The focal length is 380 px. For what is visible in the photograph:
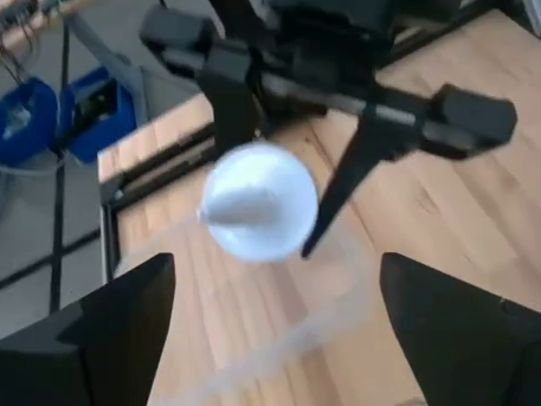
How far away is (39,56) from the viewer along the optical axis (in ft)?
10.296

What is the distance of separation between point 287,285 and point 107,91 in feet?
6.815

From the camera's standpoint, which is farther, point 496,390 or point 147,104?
point 147,104

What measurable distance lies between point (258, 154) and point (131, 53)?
277.7 cm

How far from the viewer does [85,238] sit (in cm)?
193.7

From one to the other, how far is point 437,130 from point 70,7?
1735mm

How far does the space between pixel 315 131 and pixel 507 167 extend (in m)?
0.270

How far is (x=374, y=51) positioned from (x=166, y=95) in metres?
2.217

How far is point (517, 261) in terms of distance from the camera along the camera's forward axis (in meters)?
0.438

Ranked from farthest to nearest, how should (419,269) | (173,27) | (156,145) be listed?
(156,145), (173,27), (419,269)

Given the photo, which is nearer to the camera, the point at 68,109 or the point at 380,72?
the point at 380,72

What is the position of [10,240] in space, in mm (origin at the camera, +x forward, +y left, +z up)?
(2166, 1553, -226)

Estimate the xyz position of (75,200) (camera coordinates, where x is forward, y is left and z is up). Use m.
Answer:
(2.119, 1.122, 0.013)

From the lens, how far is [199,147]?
0.697m

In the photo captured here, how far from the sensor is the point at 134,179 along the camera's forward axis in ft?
2.373

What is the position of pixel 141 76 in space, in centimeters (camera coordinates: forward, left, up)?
(235.5, 81.3, 79.5)

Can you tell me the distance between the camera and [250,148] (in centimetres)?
16.2

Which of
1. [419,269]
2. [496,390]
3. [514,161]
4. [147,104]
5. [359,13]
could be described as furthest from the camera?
[147,104]

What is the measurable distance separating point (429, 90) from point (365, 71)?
0.457 m

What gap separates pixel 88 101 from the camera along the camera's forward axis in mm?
2207

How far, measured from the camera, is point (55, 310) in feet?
5.813

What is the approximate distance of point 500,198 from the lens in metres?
0.478
